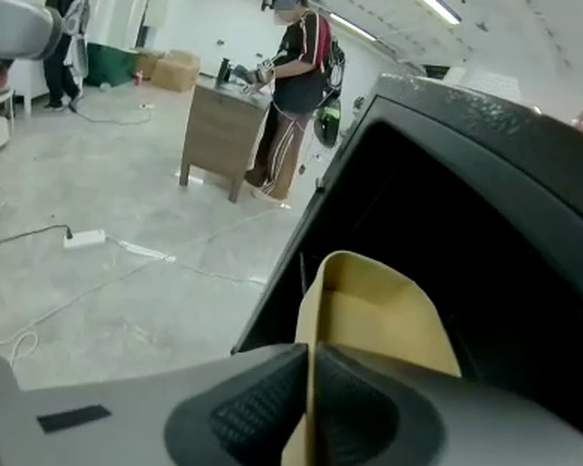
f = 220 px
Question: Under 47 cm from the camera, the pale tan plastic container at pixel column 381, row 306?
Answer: Yes

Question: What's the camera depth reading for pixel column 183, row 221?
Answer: 140.1 cm

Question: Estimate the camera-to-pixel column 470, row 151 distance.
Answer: 7.0 cm

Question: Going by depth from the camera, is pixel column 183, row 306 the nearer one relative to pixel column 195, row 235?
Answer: Yes

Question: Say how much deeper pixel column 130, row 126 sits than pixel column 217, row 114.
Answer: 79.6 cm

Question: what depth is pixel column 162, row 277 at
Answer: 106.6 cm

